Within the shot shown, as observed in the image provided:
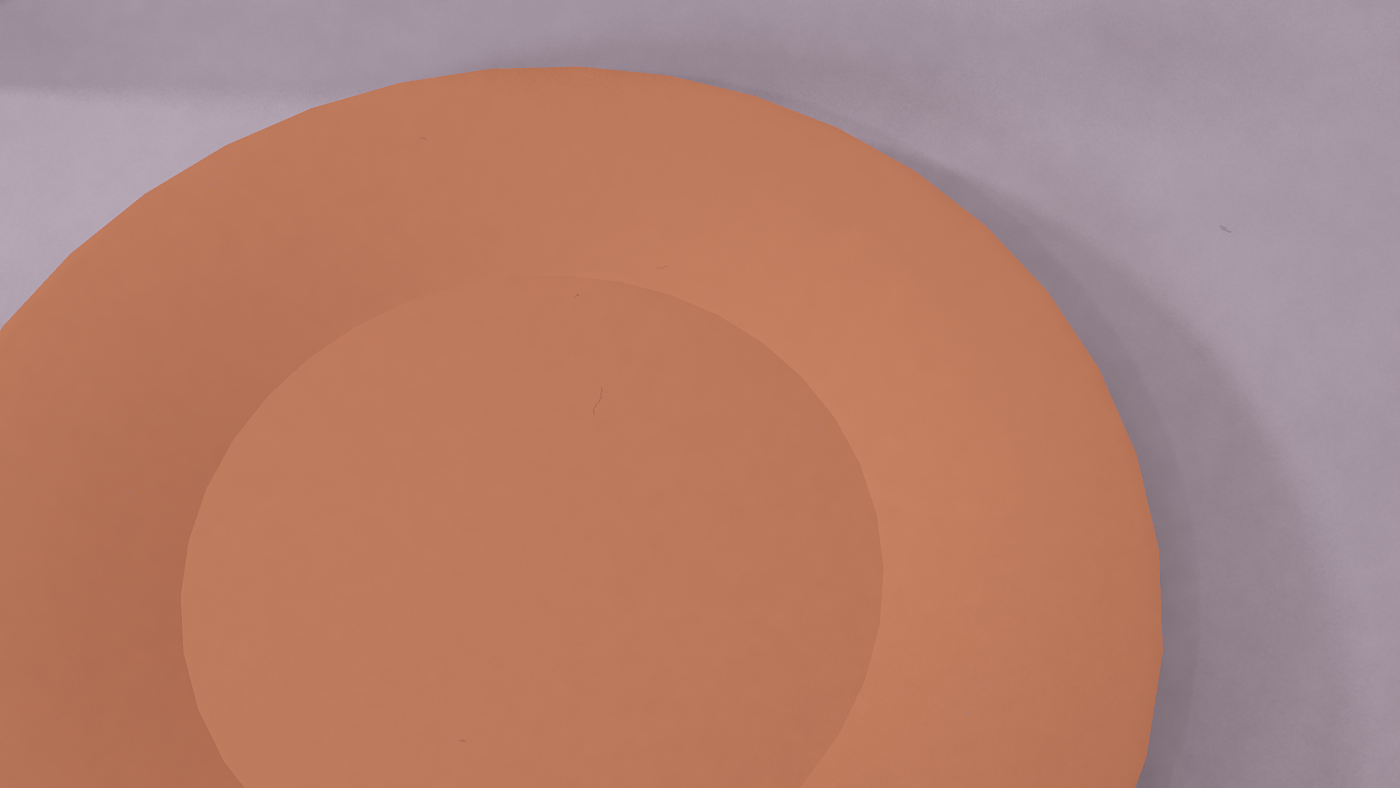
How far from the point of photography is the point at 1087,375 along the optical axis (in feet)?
1.050

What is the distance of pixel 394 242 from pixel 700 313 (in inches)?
2.83

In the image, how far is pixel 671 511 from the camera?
317 mm

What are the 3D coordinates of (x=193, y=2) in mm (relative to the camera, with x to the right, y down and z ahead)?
(-133, -103, 400)

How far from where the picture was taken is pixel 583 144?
0.358 m

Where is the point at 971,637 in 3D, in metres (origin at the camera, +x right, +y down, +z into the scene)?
(0.053, 0.047, 0.296)

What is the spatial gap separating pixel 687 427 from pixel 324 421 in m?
0.078

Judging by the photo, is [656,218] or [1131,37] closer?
[656,218]

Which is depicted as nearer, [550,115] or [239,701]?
[239,701]

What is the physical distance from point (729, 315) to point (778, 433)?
1.27 inches

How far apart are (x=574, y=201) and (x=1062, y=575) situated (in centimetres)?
13.9

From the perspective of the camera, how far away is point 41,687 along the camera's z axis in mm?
286

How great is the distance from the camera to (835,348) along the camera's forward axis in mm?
335

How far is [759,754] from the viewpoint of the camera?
0.289m

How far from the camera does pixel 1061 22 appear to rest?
400mm

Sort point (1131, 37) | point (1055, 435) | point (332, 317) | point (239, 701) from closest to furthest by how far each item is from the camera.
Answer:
point (239, 701), point (1055, 435), point (332, 317), point (1131, 37)

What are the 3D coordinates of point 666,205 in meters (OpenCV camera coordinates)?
(-0.008, -0.044, 0.352)

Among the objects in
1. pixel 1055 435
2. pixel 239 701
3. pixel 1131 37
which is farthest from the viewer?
pixel 1131 37

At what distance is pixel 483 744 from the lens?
11.39 inches

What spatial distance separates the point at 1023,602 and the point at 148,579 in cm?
17.4

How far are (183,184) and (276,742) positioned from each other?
0.431ft

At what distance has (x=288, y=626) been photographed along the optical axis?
302mm

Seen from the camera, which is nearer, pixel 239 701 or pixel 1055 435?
pixel 239 701
